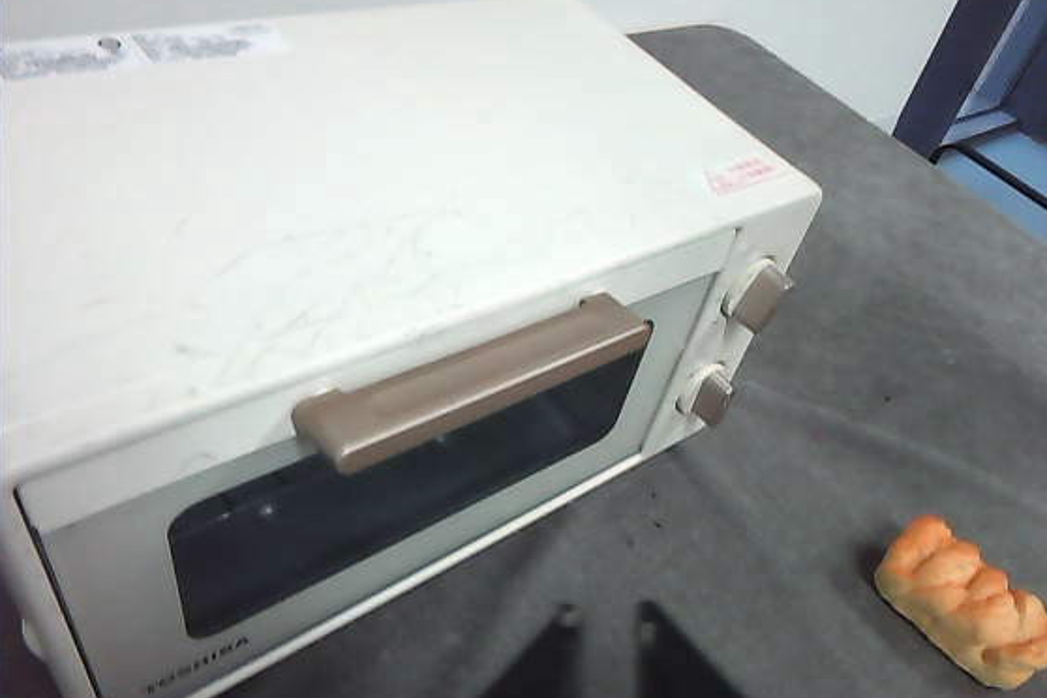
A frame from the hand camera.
The span of the bread from edge to edge is 0.058 meters.
The camera is separated from the bread by 0.482 meters.
